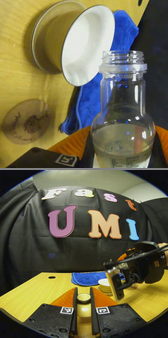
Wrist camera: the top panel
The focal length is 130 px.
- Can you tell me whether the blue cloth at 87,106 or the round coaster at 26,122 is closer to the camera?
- Looking at the blue cloth at 87,106 and the round coaster at 26,122, the camera sits closer to the round coaster.
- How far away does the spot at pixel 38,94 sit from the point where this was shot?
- Judging by eye, the spot at pixel 38,94 is 7.7 inches from the camera.
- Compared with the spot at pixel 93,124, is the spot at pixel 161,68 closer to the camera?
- No.
